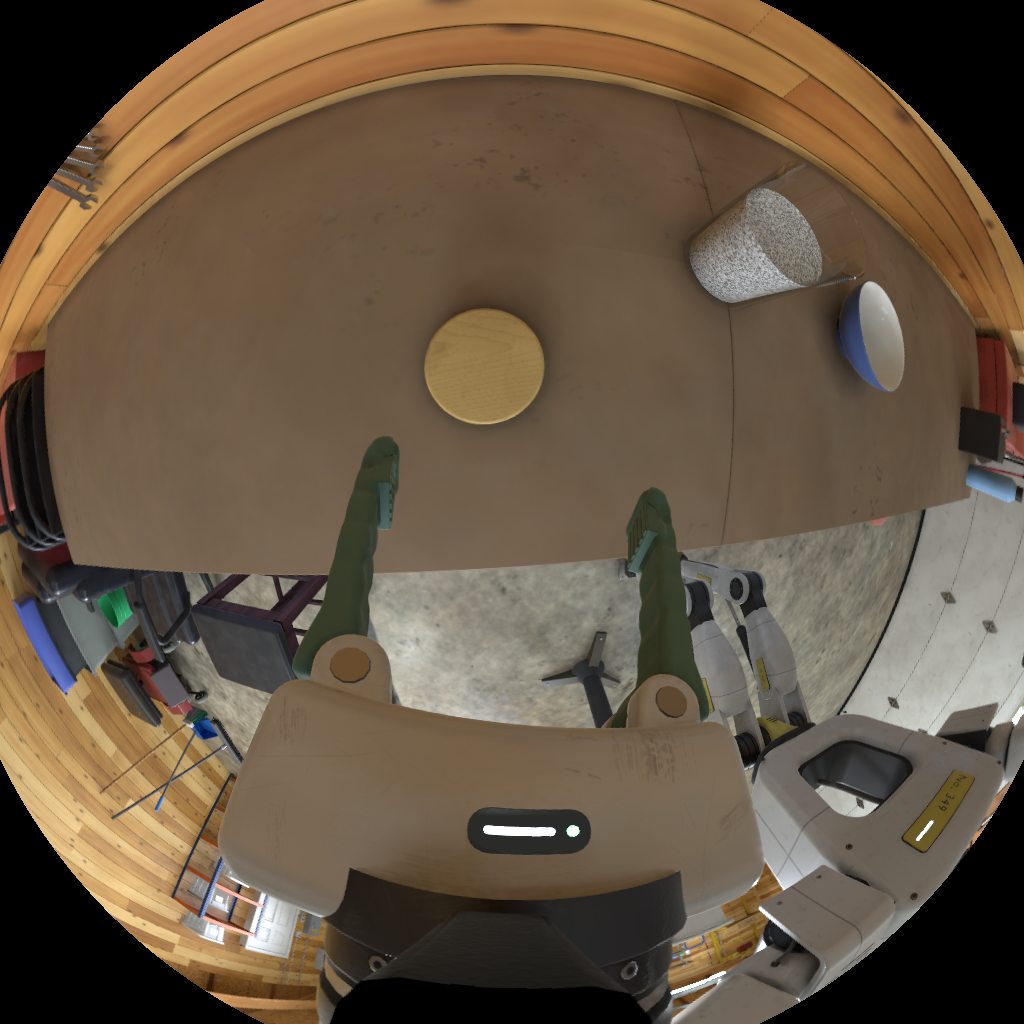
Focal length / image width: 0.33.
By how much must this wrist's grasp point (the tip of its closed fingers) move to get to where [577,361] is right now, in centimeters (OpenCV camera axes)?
(5.6, -12.3, 11.0)

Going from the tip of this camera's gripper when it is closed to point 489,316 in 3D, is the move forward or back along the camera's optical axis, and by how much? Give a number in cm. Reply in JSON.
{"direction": "forward", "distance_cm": 7.3}

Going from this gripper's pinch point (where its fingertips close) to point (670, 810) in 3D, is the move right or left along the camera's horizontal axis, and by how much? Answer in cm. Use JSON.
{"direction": "right", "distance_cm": 2.4}

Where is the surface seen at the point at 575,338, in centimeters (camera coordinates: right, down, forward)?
(5.8, -15.7, 28.0)

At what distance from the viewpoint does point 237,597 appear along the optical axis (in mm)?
1350

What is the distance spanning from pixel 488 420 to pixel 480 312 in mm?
93

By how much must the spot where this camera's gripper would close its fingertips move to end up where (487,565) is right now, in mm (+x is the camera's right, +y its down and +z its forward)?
(-28, 67, 167)

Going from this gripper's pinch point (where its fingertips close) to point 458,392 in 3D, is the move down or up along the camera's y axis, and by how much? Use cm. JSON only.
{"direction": "up", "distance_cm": 8.5}

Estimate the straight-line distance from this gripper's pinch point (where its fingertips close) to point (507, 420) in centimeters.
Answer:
14.3

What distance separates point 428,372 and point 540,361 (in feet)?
0.304

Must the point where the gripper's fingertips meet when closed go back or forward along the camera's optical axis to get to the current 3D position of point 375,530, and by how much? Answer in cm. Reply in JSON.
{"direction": "back", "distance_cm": 5.2}

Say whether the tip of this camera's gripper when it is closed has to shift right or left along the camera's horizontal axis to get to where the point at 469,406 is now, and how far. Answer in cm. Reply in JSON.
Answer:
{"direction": "left", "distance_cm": 3.9}

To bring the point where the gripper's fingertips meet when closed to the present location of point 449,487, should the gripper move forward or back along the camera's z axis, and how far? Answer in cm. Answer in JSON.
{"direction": "forward", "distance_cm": 14.1}

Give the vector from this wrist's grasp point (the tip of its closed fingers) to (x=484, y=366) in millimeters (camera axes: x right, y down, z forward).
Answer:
(-26, -106, 86)

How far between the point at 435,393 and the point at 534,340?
0.093 metres

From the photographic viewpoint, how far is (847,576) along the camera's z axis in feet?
4.953

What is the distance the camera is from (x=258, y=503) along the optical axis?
12.27 inches

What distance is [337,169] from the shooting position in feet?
0.661

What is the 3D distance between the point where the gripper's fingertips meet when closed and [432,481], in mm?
160

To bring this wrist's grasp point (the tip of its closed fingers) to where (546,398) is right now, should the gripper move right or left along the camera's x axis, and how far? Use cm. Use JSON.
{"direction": "right", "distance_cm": 2.7}
